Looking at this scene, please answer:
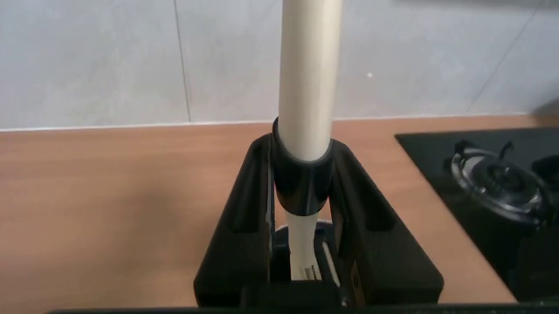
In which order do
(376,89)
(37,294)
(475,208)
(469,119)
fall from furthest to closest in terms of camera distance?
1. (469,119)
2. (376,89)
3. (475,208)
4. (37,294)

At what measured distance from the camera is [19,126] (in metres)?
0.558

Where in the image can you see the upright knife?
[307,78]

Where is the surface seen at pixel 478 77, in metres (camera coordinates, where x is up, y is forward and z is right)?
(0.212, 0.719, 0.510)

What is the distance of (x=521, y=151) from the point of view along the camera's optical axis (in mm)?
720

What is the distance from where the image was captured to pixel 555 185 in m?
0.621

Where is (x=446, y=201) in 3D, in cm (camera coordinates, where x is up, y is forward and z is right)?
(-8.1, 55.7, 33.1)

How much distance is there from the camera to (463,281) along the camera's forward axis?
1.452 feet

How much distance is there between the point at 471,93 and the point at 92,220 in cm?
90.7

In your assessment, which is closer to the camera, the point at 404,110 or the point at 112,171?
the point at 112,171

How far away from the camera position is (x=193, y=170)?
1.722ft

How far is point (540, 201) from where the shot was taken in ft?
1.929

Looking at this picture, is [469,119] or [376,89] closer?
[376,89]

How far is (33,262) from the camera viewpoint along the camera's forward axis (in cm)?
37.1

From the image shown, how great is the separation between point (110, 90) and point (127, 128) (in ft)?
0.263

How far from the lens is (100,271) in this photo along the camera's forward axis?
376mm

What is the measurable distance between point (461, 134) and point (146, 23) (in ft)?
2.508

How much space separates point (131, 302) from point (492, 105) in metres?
0.986
